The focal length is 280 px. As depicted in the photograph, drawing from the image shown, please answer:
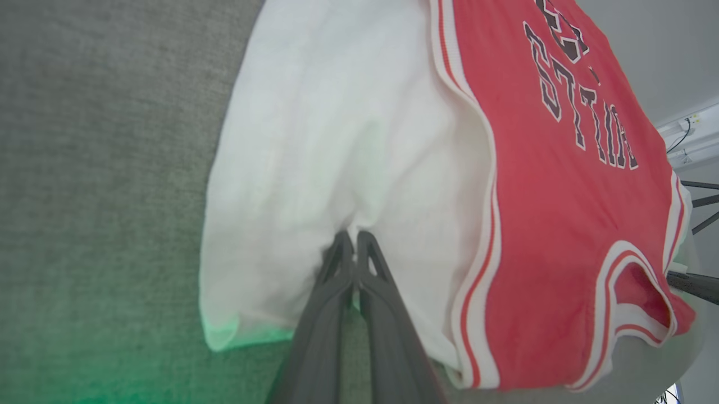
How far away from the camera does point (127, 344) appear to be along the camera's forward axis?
62mm

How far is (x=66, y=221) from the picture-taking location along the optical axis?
0.056 meters

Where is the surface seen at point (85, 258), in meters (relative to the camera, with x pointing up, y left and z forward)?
(-0.014, 0.060, 0.058)

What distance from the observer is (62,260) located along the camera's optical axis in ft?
0.182

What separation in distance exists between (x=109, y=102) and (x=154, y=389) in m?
0.070

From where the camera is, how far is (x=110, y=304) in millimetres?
60

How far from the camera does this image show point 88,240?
5.8 centimetres

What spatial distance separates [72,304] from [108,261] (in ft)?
0.036

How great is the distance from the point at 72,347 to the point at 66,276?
0.052 feet

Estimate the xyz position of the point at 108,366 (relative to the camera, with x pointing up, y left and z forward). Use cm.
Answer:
(-3.9, 5.7, 5.9)

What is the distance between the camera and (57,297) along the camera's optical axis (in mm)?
55

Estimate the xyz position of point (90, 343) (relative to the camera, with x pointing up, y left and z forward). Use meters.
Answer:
(-0.033, 0.060, 0.058)

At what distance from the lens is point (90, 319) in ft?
0.191

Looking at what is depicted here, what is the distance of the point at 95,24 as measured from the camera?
0.063 meters

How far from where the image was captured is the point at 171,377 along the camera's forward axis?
0.065 metres
